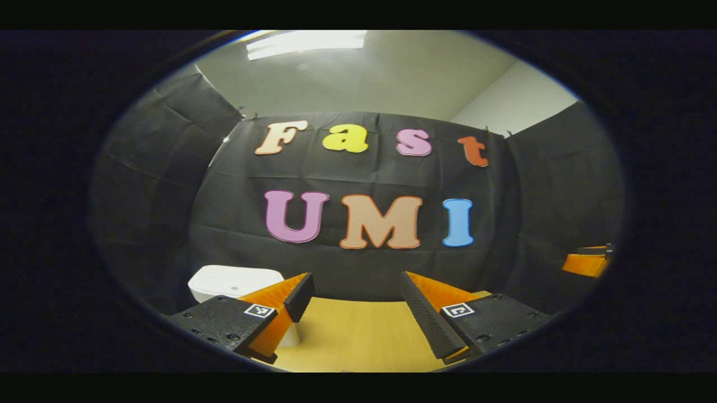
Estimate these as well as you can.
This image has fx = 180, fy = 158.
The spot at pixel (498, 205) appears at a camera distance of 66.8 cm.
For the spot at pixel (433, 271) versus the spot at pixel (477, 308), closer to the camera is the spot at pixel (477, 308).
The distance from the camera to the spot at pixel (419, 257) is 68.9 cm.
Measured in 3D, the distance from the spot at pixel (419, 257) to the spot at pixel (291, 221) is 58.4 cm.
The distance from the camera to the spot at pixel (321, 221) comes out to 73.1 cm.
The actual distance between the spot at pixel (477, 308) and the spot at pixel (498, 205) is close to 87.2 cm.
